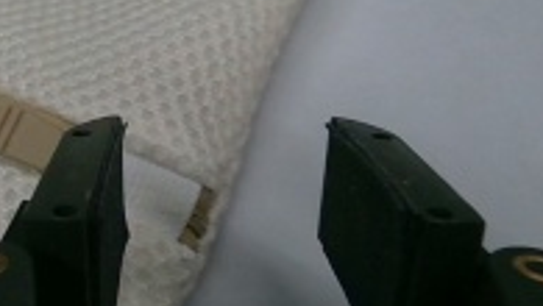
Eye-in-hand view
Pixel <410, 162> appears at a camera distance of 0.088 m.
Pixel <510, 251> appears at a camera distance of 0.076 m.
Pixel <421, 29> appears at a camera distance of 0.157 m.
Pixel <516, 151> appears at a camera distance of 0.141 m.
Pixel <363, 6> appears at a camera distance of 0.160 m.
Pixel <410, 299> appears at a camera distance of 0.077 m.
